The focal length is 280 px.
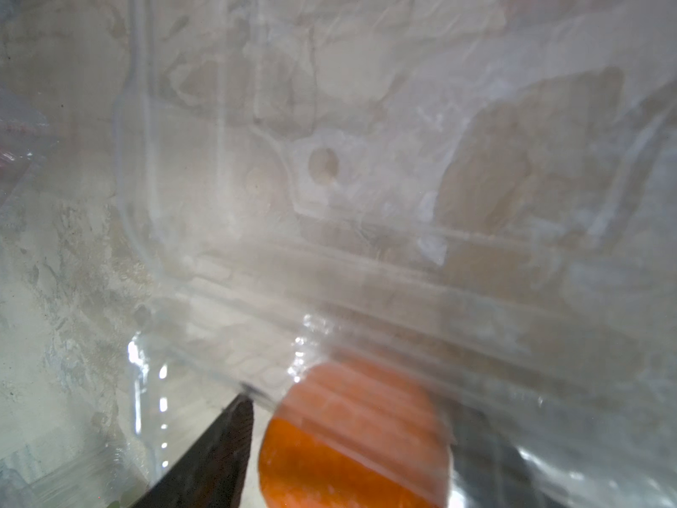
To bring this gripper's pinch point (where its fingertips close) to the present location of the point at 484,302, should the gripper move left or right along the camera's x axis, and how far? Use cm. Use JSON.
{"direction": "right", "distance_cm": 4.1}

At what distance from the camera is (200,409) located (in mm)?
165

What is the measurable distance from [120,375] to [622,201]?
274 millimetres

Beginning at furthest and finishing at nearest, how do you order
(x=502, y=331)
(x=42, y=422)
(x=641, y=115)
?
(x=42, y=422) > (x=502, y=331) > (x=641, y=115)

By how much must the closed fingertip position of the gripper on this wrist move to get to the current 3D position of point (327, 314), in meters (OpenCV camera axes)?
(-0.009, -0.028, 0.019)

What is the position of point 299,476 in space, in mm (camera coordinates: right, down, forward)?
(-10, 57, 79)

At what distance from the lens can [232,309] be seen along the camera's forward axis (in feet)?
0.457

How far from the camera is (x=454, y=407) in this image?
95 mm

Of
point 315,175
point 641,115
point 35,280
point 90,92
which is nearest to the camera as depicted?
point 641,115

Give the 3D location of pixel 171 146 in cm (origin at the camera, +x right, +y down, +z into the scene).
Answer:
(-8.1, -4.8, 14.1)

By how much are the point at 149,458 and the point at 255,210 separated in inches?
7.61

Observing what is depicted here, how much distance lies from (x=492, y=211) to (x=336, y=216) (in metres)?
0.052

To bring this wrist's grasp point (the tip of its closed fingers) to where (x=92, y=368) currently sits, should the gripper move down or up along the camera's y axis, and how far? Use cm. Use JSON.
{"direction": "down", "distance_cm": 3.0}

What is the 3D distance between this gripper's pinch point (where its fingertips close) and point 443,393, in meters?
0.032

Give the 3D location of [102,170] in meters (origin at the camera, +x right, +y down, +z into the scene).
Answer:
(-0.137, -0.045, 0.172)

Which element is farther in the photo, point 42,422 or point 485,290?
point 42,422

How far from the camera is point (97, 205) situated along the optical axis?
0.593ft

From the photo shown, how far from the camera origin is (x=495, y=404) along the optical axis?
0.295 ft

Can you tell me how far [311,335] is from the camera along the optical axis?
120 mm

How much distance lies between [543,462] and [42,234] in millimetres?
326

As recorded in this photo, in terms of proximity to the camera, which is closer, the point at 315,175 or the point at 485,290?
the point at 485,290

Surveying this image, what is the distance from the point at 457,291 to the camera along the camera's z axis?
90 mm

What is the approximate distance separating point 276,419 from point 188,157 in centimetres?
11.4

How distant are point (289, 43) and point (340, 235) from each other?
0.220 feet

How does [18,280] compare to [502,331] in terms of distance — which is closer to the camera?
[502,331]

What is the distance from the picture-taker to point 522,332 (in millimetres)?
83

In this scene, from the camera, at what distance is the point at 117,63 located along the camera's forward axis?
0.492 feet
